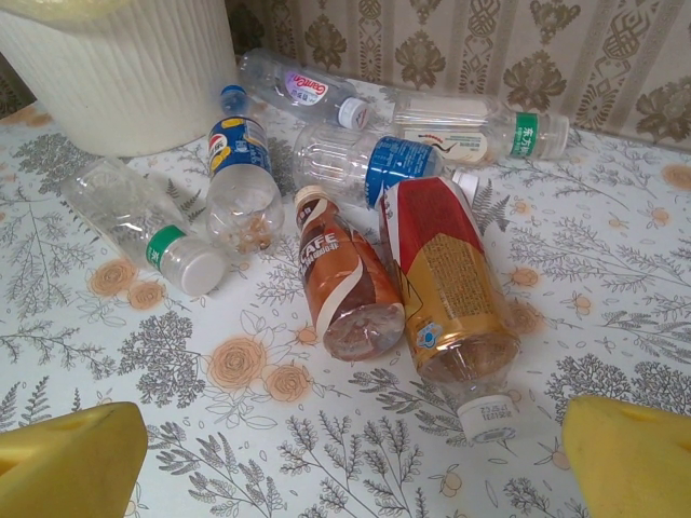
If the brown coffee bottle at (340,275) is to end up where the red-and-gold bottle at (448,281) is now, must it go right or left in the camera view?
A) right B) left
A)
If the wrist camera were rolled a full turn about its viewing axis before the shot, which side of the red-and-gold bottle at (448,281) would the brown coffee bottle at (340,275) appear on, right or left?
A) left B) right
A)
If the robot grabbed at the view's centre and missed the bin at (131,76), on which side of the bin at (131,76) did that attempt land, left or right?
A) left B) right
B)
